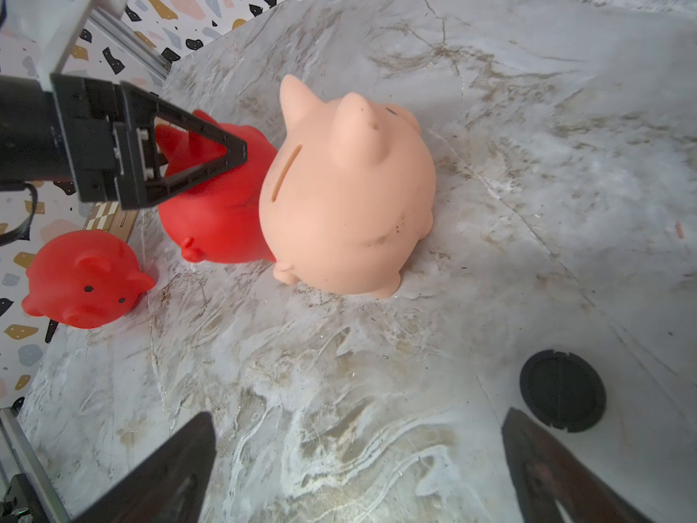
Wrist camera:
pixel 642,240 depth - 146 mm
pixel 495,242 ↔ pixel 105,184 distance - 243 mm
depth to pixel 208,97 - 505 mm
